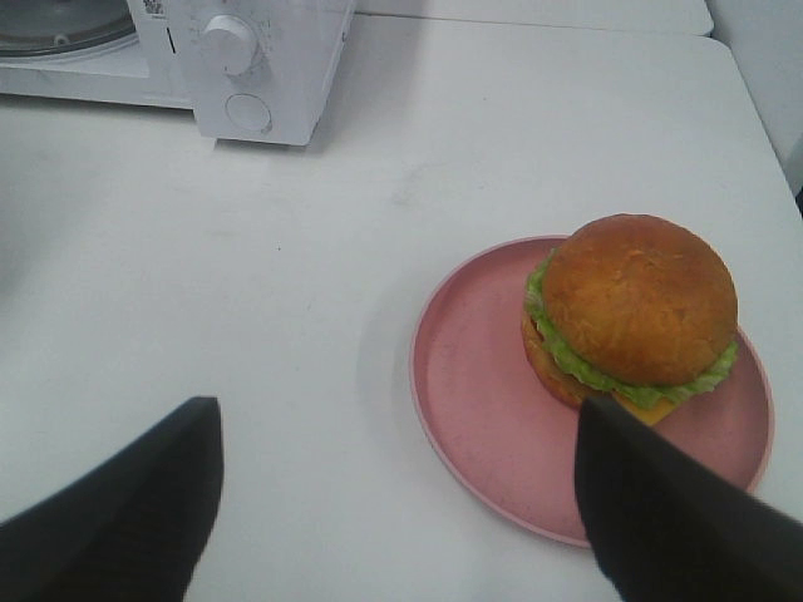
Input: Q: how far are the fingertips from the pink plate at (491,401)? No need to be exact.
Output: about 26 cm
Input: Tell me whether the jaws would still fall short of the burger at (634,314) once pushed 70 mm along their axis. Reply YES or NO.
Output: YES
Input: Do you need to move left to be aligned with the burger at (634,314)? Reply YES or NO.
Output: NO
